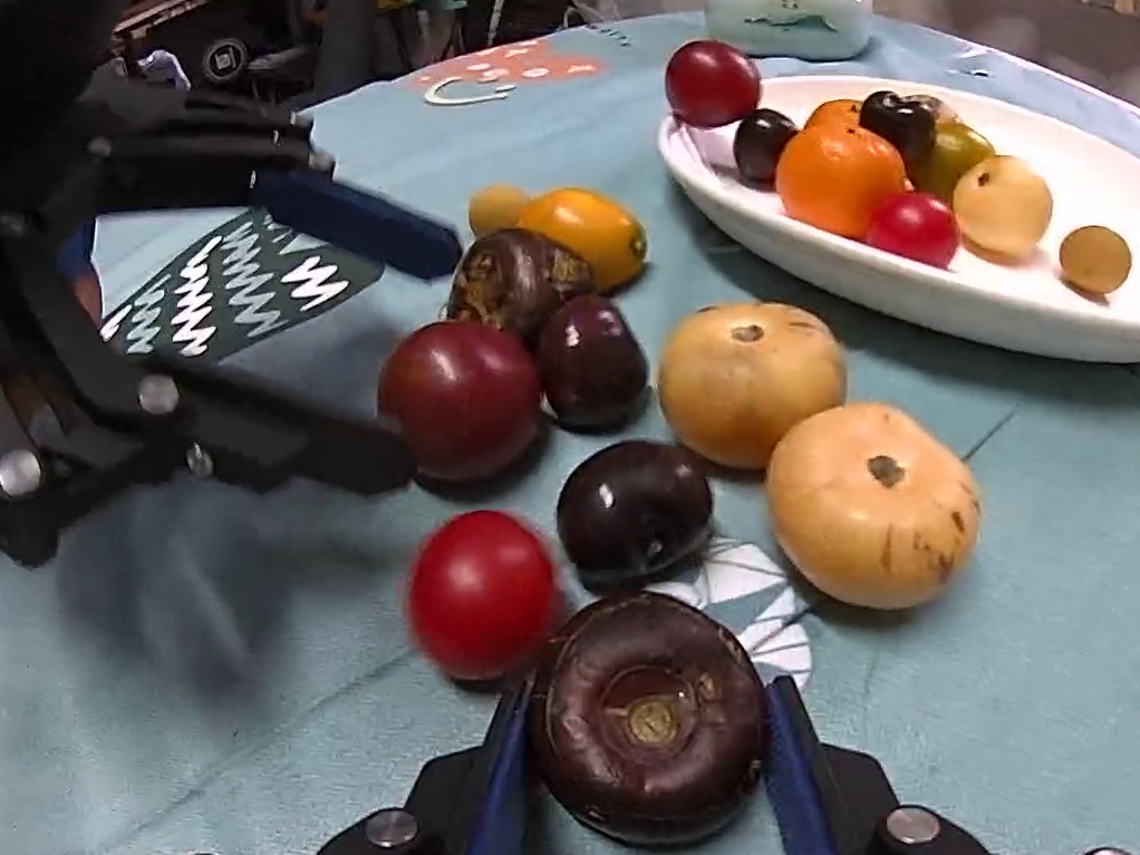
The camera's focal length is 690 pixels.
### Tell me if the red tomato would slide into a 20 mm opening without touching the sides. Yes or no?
No

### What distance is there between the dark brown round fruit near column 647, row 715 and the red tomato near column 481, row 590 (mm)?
I get 35 mm.

